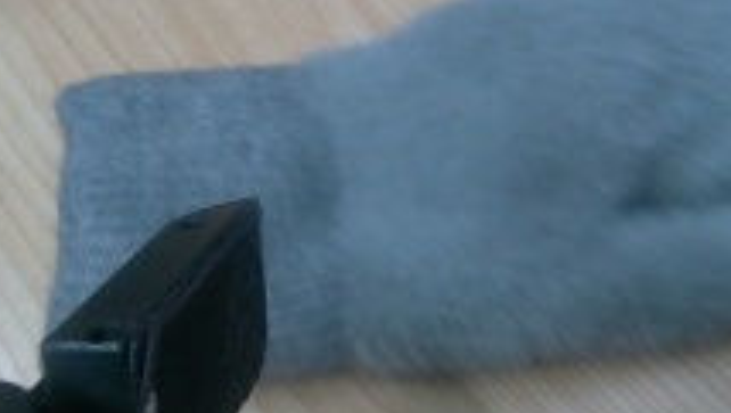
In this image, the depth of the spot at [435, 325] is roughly 15.7 cm.
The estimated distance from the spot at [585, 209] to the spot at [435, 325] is 4.3 cm.
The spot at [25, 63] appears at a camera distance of 24.0 cm.
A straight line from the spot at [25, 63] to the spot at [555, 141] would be 16.6 cm long.
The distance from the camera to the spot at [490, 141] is 17.2 cm.
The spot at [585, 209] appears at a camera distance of 16.2 cm.
